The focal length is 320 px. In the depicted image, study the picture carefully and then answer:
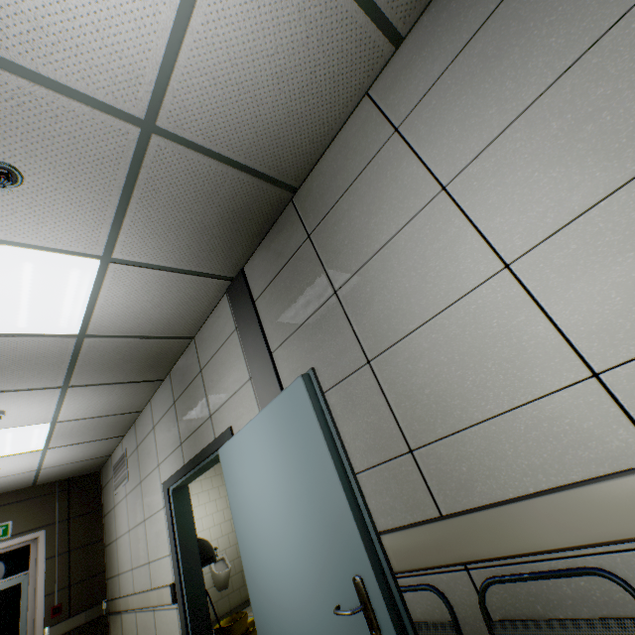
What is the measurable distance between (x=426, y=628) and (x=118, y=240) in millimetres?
2665

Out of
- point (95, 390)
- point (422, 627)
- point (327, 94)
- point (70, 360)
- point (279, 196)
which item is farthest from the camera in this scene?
point (95, 390)

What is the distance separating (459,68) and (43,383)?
4.17 m

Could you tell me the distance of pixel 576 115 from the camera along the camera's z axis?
3.78 feet

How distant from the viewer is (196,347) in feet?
11.1

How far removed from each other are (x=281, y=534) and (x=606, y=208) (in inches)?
89.3

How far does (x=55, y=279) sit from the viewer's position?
7.12 feet

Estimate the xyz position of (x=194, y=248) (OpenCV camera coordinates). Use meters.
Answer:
(-0.92, -0.52, 2.39)

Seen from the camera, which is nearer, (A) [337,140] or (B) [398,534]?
(B) [398,534]

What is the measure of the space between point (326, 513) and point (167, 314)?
7.18ft

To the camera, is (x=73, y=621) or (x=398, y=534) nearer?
(x=398, y=534)

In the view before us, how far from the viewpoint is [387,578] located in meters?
1.41

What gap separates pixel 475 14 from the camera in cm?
144

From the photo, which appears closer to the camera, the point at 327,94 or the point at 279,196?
the point at 327,94

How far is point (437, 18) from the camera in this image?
62.2 inches

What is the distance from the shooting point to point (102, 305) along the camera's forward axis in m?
2.54

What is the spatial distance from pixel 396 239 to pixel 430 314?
443mm

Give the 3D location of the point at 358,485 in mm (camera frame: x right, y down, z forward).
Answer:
(203, 830, 1566)

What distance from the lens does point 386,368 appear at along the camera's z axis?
5.48ft

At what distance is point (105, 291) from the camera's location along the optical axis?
242 cm

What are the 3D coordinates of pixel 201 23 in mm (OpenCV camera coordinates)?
(-494, -1257, 1356)

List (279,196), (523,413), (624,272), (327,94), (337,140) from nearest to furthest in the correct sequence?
1. (624,272)
2. (523,413)
3. (327,94)
4. (337,140)
5. (279,196)

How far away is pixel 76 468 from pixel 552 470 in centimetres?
720
